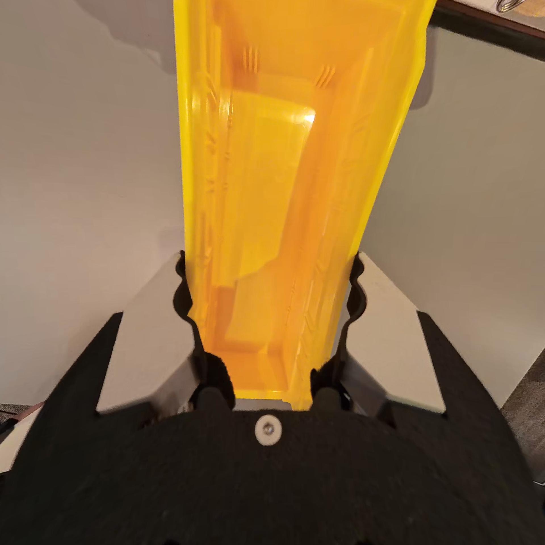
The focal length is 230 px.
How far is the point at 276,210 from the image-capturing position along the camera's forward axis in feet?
0.674

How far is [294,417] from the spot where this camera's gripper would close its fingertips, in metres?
0.112

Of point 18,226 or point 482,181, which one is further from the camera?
point 482,181

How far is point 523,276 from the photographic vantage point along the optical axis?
1.144 ft

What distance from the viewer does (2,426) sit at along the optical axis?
0.253m

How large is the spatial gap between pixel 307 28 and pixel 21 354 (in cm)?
50.7

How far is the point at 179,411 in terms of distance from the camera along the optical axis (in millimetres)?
69

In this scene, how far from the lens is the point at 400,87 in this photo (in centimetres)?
10.6

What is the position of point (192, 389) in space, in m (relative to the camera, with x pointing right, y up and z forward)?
(-0.025, -0.037, 0.071)

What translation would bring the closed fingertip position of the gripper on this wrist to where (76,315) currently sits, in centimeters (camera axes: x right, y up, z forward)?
(-27.2, -7.5, 16.6)

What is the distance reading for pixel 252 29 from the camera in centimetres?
13.2

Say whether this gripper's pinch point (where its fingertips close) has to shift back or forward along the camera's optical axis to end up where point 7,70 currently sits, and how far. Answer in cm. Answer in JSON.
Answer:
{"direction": "forward", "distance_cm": 6.9}

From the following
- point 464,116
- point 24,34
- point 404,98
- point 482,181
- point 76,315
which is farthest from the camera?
point 76,315

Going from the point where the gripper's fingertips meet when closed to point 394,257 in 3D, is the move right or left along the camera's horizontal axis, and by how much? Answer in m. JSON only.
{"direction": "right", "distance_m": 0.174}

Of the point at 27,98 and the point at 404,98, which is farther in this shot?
the point at 27,98

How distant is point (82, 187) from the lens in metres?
0.263

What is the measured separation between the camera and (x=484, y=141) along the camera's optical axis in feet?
0.908

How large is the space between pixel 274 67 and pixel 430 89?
20.8 cm

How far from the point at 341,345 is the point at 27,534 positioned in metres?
0.076

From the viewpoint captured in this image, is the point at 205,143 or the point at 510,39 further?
the point at 510,39

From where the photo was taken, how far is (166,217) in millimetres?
281

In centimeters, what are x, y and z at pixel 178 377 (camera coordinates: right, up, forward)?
(-2.7, -3.0, 6.5)

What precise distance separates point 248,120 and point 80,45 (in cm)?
19.8

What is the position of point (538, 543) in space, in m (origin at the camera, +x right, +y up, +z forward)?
(0.045, -0.046, 0.038)

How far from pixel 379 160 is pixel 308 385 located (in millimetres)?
163

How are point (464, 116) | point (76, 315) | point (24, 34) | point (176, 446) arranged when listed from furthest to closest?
point (76, 315), point (464, 116), point (24, 34), point (176, 446)

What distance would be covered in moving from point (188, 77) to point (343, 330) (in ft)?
0.405
